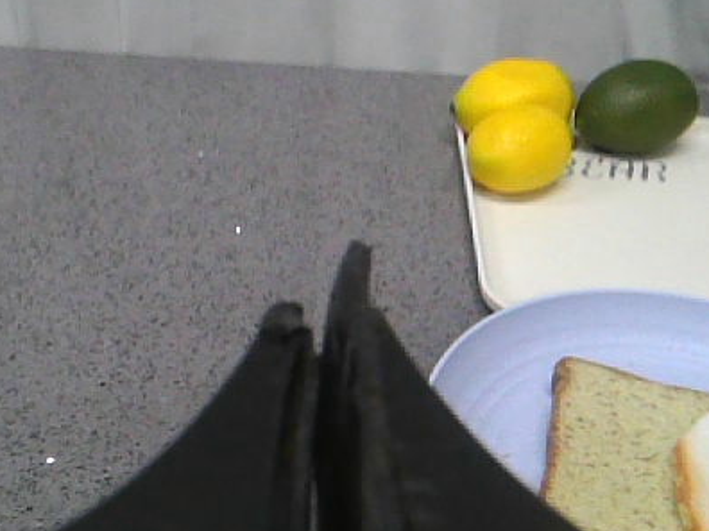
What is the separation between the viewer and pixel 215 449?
0.271 ft

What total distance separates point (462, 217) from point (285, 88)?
0.234 meters

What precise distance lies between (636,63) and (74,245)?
0.399m

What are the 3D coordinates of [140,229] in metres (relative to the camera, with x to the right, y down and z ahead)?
(-0.127, -0.021, 0.521)

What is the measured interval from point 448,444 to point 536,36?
2.318 feet

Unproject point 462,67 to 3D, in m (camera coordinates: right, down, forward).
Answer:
(0.096, -0.174, 0.761)

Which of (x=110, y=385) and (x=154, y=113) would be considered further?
(x=154, y=113)

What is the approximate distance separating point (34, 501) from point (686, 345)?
301 millimetres

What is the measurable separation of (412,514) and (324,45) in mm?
711

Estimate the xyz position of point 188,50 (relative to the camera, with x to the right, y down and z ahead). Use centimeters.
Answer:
(-14.5, -18.8, 75.2)

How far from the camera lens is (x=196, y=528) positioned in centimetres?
6.8

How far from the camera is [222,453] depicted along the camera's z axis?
3.22 inches

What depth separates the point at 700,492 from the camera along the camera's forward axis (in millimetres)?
332

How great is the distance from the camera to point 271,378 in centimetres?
10.0

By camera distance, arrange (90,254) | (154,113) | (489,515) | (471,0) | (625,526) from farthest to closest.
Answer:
(471,0)
(154,113)
(90,254)
(625,526)
(489,515)

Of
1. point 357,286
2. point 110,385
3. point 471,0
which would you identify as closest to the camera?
point 357,286

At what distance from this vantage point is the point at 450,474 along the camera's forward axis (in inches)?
3.17

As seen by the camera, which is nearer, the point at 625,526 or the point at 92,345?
the point at 625,526

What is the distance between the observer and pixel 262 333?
11.4 centimetres

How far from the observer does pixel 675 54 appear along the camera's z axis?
2.453ft

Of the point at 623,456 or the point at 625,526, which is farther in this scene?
the point at 623,456

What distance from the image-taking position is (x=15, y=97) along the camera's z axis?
0.667 meters

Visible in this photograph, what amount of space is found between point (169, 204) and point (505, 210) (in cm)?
21.2
